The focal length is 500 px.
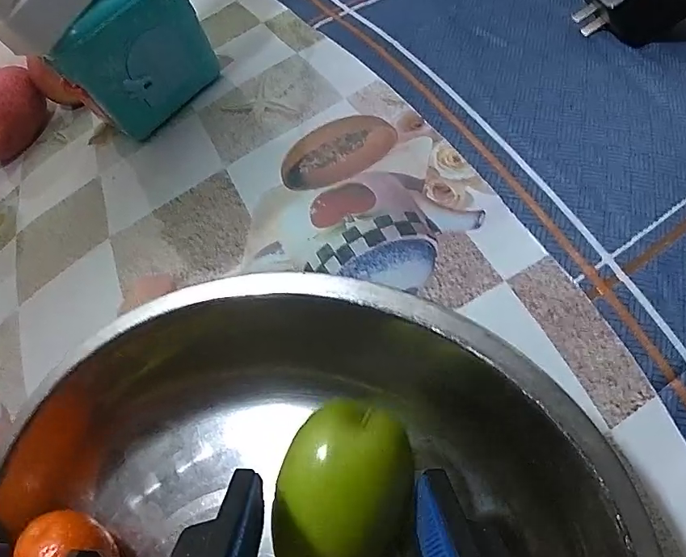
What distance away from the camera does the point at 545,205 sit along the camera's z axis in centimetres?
17.9

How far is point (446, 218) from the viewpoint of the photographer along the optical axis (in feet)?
0.607

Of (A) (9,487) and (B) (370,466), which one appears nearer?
(B) (370,466)

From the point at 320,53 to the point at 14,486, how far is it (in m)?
0.262

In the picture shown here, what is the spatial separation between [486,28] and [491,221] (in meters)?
0.139

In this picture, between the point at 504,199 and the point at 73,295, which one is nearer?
the point at 504,199

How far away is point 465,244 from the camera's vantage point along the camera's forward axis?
17.8 centimetres

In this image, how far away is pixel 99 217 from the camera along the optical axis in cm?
24.2

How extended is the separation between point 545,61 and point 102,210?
0.243 meters

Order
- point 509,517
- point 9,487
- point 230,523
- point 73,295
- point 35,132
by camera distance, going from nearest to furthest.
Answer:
point 230,523
point 509,517
point 9,487
point 73,295
point 35,132

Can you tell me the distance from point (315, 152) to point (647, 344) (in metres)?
0.158

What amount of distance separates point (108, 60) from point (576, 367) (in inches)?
9.97

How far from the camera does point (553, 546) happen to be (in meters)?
0.112

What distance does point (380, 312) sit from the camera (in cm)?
13.6

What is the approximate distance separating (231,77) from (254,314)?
0.186 meters

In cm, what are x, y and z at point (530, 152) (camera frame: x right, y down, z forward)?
(7.8, -5.5, 19.3)

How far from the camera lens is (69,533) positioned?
0.131 m

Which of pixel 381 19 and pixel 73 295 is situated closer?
pixel 73 295

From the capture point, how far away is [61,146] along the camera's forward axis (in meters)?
0.301

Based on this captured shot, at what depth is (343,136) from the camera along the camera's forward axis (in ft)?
0.727

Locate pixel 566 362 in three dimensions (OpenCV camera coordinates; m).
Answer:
(0.072, 0.025, 0.147)

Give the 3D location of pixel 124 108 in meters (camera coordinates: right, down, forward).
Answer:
(-0.119, -0.099, 0.247)

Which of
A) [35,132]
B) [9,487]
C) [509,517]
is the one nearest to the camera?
[509,517]
